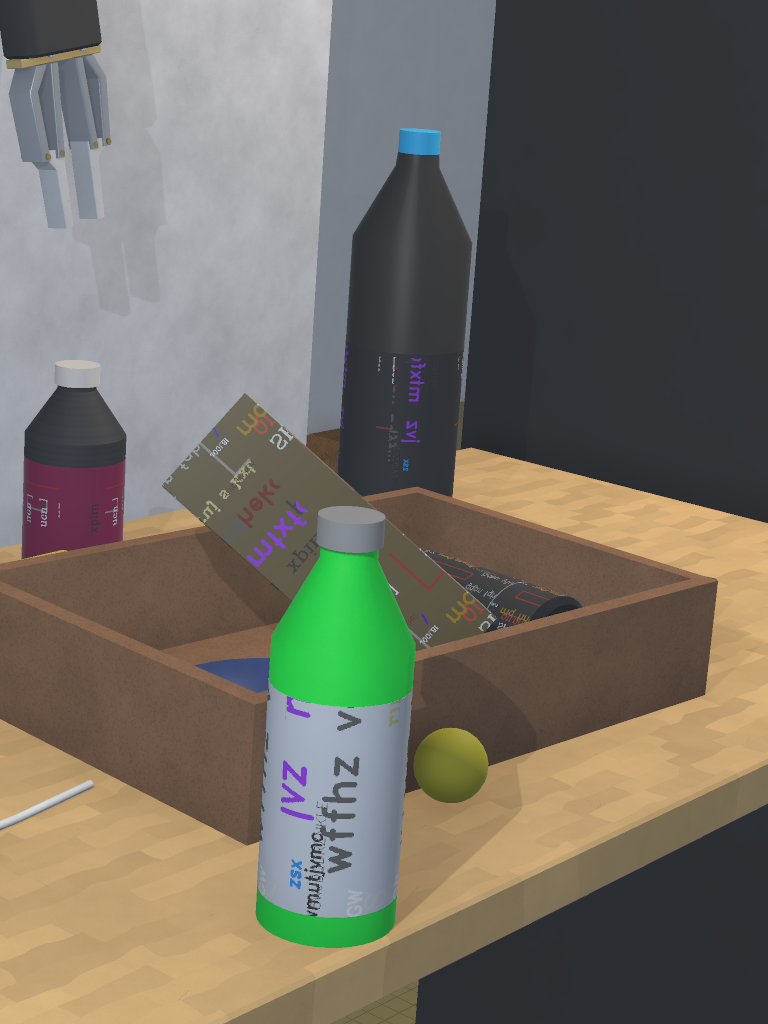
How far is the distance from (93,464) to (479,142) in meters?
4.715

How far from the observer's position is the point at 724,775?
117.7 centimetres

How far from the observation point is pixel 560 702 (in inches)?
47.25

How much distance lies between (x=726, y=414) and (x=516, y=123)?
0.323 meters

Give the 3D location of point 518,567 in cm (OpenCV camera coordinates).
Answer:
(8.9, 3.7, 138.7)

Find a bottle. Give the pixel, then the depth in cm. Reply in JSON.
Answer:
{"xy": [405, 330], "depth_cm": 150.3}

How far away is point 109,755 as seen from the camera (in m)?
1.115

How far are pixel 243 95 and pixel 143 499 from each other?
0.381m

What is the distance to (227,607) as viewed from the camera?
1.342 meters

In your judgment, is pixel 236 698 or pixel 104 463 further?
pixel 104 463

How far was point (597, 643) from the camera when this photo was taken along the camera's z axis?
3.978 ft

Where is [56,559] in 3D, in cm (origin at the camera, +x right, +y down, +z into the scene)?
(-19.4, 2.8, 123.5)

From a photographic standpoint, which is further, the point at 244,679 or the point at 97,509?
the point at 97,509

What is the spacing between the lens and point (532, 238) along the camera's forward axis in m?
1.837

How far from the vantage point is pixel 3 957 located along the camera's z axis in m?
0.913

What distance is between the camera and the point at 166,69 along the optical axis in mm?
1829

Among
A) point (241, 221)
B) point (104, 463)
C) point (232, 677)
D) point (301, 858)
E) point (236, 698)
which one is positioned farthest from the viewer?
point (241, 221)

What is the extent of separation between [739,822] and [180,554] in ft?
2.276
